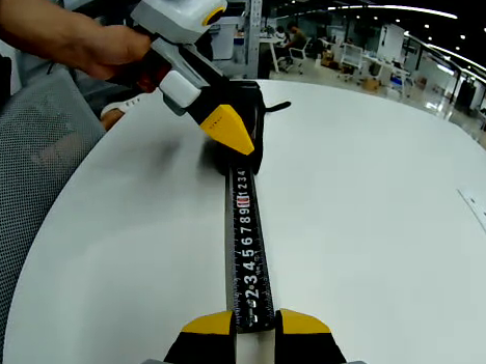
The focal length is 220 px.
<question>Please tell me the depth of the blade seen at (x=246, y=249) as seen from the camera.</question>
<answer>About 14.0cm.</answer>
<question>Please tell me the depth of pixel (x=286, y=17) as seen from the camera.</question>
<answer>About 403.2cm.</answer>
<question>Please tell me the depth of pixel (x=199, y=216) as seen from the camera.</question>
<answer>About 18.7cm.</answer>
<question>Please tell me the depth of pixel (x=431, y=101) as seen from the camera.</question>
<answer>About 322.5cm.</answer>
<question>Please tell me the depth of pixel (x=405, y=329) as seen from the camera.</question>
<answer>About 10.1cm.</answer>
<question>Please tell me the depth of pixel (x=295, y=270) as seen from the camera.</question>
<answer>About 14.7cm.</answer>
